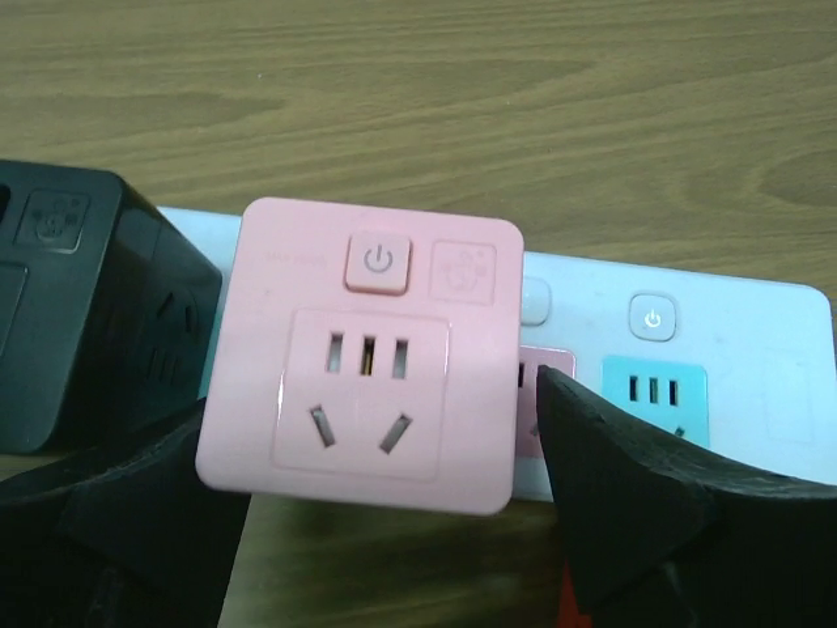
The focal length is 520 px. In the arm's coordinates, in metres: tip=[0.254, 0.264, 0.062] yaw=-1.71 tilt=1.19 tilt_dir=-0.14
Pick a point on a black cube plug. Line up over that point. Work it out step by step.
Black cube plug: pixel (79, 327)
Spot straight below the gripper: (402, 384)
Gap right in the picture ≈ -0.063 m
Gap up in the picture ≈ 0.002 m
Picture right, in the arm's axes = (cos(yaw), sin(yaw)) = (cos(-1.71), sin(-1.71)) = (-0.139, -0.990)
Picture up, in the arm's axes = (-sin(yaw), cos(yaw)) = (0.990, -0.139)
Move = gap right × picture right + gap up × picture up = -0.063 × (-0.139, -0.990) + 0.002 × (0.990, -0.139) = (0.011, 0.062) m
Target = tip + move = (0.254, 0.264) + (0.011, 0.062) = (0.265, 0.326) m
Distance to move = √(0.011² + 0.062²) = 0.063 m
Lined up already (within 0.02 m)? 0.063 ≥ 0.02, so no
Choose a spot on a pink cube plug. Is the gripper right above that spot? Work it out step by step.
Pink cube plug: pixel (366, 353)
Spot straight below the gripper: (402, 384)
Gap right in the picture ≈ -0.006 m
Gap up in the picture ≈ -0.003 m
Picture right, in the arm's axes = (cos(yaw), sin(yaw)) = (cos(-1.71), sin(-1.71)) = (-0.139, -0.990)
Picture up, in the arm's axes = (-sin(yaw), cos(yaw)) = (0.990, -0.139)
Move = gap right × picture right + gap up × picture up = -0.006 × (-0.139, -0.990) + (-0.003) × (0.990, -0.139) = (-0.002, 0.006) m
Target = tip + move = (0.254, 0.264) + (-0.002, 0.006) = (0.252, 0.270) m
Distance to move = √((-0.002)² + 0.006²) = 0.006 m
Lined up (within 0.02 m)? 0.006 < 0.02, so yes
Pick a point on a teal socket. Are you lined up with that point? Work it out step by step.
Teal socket: pixel (654, 393)
Spot straight below the gripper: (402, 384)
Gap right in the picture ≈ 0.079 m
Gap up in the picture ≈ -0.001 m
Picture right, in the arm's axes = (cos(yaw), sin(yaw)) = (cos(-1.71), sin(-1.71)) = (-0.139, -0.990)
Picture up, in the arm's axes = (-sin(yaw), cos(yaw)) = (0.990, -0.139)
Move = gap right × picture right + gap up × picture up = 0.079 × (-0.139, -0.990) + (-0.001) × (0.990, -0.139) = (-0.012, -0.078) m
Target = tip + move = (0.254, 0.264) + (-0.012, -0.078) = (0.242, 0.186) m
Distance to move = √((-0.012)² + (-0.078)²) = 0.079 m
Lined up (within 0.02 m)? 0.079 ≥ 0.02, so no
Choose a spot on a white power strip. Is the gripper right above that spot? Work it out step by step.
White power strip: pixel (759, 353)
Spot straight below the gripper: (402, 384)
Gap right in the picture ≈ 0.115 m
Gap up in the picture ≈ 0.011 m
Picture right, in the arm's axes = (cos(yaw), sin(yaw)) = (cos(-1.71), sin(-1.71)) = (-0.139, -0.990)
Picture up, in the arm's axes = (-sin(yaw), cos(yaw)) = (0.990, -0.139)
Move = gap right × picture right + gap up × picture up = 0.115 × (-0.139, -0.990) + 0.011 × (0.990, -0.139) = (-0.005, -0.115) m
Target = tip + move = (0.254, 0.264) + (-0.005, -0.115) = (0.249, 0.149) m
Distance to move = √((-0.005)² + (-0.115)²) = 0.115 m
Lined up (within 0.02 m)? 0.115 ≥ 0.02, so no
